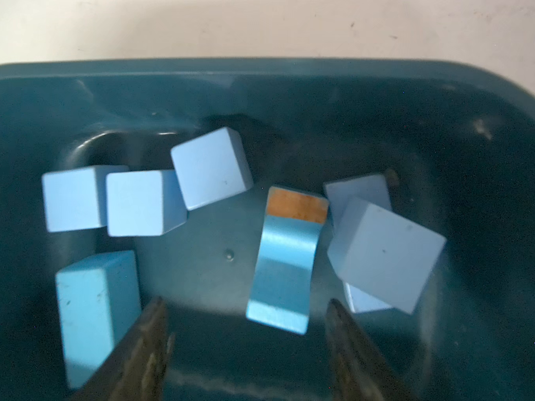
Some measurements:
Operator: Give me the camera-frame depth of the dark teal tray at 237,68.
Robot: Depth: 88 mm.
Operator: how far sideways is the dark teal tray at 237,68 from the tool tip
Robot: 4 mm to the left, approximately.
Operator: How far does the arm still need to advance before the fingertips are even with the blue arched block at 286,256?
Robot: Roughly 33 mm.
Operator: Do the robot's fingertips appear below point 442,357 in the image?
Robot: No.
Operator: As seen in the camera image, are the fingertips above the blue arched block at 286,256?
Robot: No.
